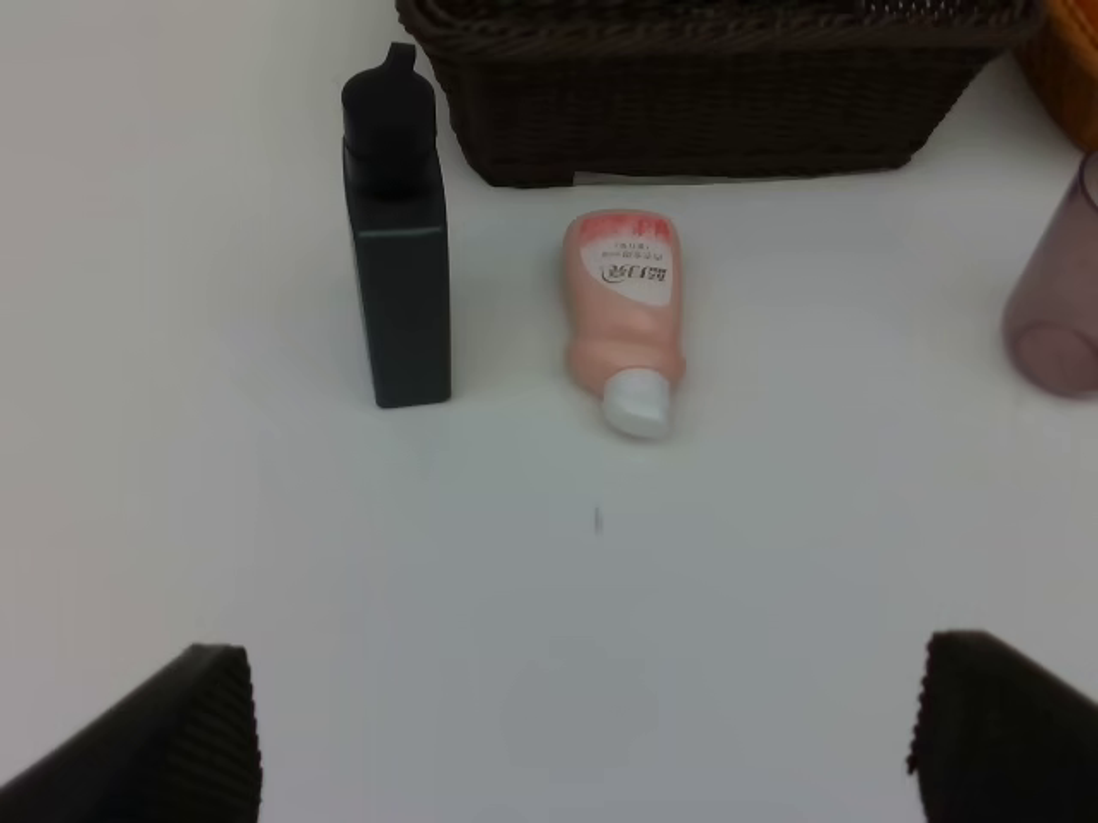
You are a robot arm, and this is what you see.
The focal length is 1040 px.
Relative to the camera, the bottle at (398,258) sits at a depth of 37.5 centimetres.
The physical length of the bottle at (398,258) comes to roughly 14.1 centimetres.
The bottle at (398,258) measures 3.3 centimetres across.
